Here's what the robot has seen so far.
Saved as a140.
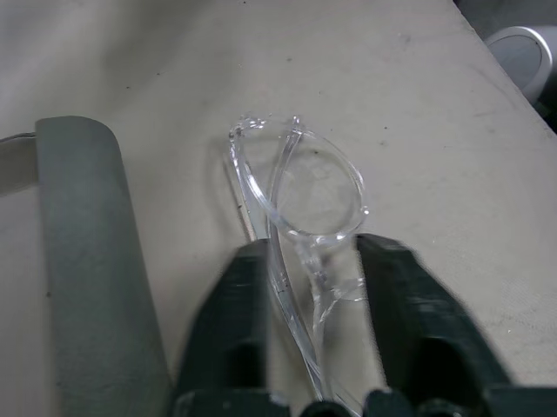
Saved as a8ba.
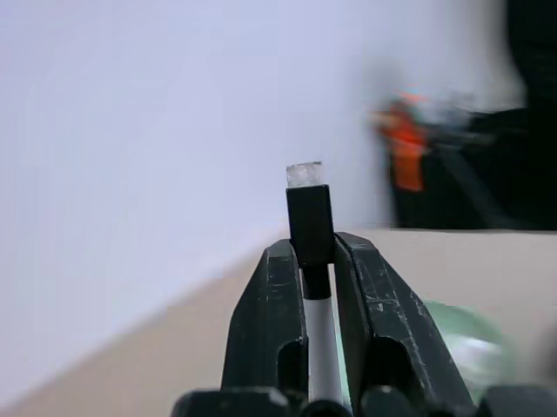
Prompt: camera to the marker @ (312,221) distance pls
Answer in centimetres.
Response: ~10.2 cm

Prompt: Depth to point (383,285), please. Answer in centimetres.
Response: ~7.2 cm

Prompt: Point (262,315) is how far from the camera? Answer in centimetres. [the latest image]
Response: ~6.6 cm

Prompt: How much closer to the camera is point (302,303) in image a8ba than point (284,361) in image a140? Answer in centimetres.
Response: 4.0 cm

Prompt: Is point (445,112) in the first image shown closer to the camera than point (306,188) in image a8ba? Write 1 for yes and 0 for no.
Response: 0

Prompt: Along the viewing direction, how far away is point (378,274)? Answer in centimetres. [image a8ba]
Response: ~7.5 cm

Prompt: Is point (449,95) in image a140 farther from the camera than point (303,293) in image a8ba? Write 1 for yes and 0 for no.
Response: 1

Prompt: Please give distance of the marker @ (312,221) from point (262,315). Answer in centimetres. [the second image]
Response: ~4.2 cm

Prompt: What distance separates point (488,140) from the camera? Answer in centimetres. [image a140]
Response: ~14.6 cm

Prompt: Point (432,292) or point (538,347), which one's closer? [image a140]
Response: point (432,292)

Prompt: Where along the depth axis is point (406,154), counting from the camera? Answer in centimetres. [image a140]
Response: ~14.4 cm

